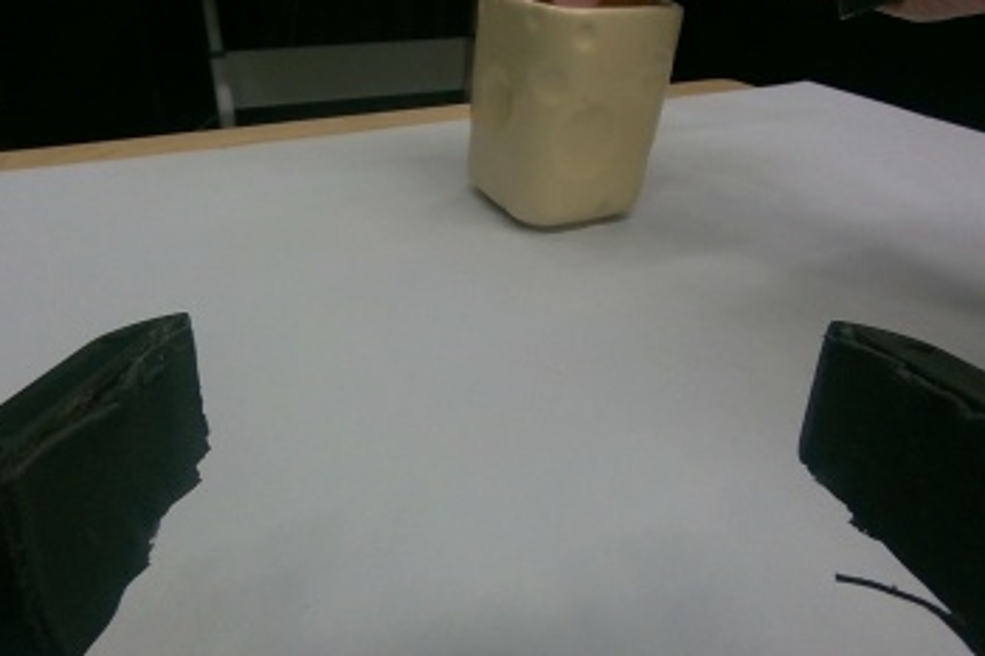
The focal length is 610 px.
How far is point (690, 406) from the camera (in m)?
0.227
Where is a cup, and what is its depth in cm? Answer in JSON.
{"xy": [569, 63], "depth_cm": 27.8}
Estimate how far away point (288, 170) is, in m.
0.388
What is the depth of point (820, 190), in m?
0.402
